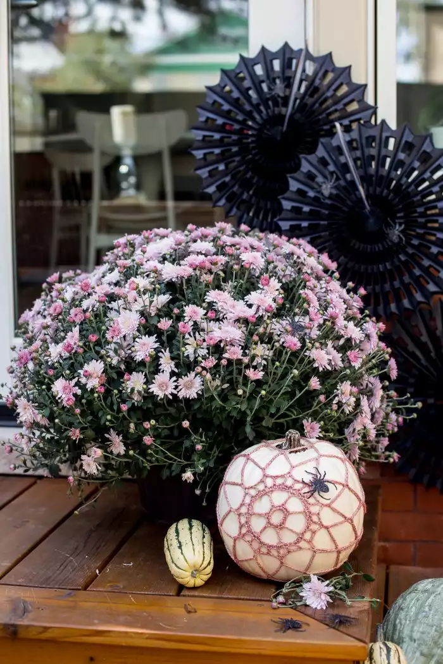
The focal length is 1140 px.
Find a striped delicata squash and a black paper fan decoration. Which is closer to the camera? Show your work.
Striped delicata squash: pixel (189, 553), depth ≈ 169.5 cm
Black paper fan decoration: pixel (269, 127), depth ≈ 214.8 cm
Comparison: 169.5 < 214.8
Answer: striped delicata squash
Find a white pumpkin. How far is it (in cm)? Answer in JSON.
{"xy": [290, 507], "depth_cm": 165.1}
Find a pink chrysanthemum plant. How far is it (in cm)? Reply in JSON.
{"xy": [197, 359], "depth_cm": 173.6}
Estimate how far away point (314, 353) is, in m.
1.736
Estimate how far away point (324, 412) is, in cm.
177.4
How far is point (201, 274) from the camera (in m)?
1.805
